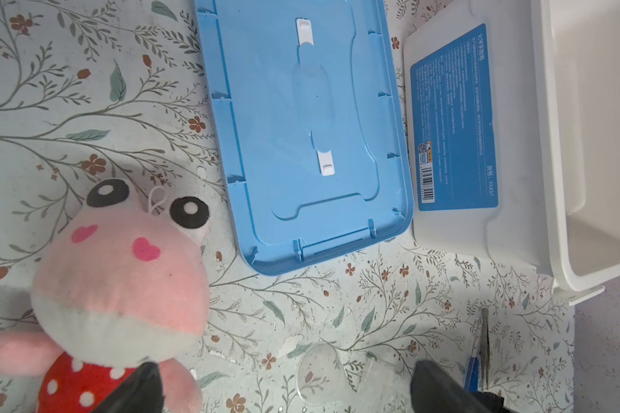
Query: When packing items in order from the camera's right side to its left side, would the gripper be packed before the pink plush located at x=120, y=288?
A) yes B) no
Result: A
Query: If this photo were rotated 180 degrees, would the pink plush end up left of centre?
A) no B) yes
Result: A
